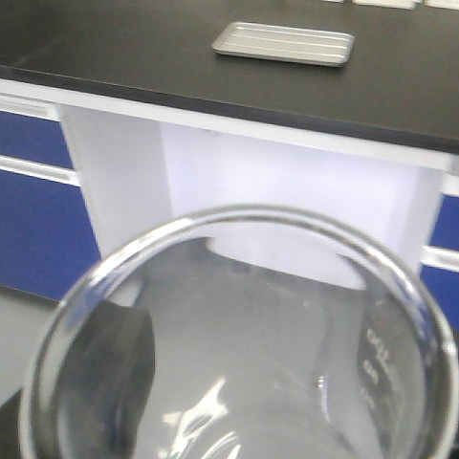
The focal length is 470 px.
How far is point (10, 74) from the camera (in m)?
0.821
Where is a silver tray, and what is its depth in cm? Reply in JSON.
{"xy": [243, 38], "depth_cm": 89.3}
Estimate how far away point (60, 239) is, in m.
1.105
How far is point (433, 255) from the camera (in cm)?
80.3
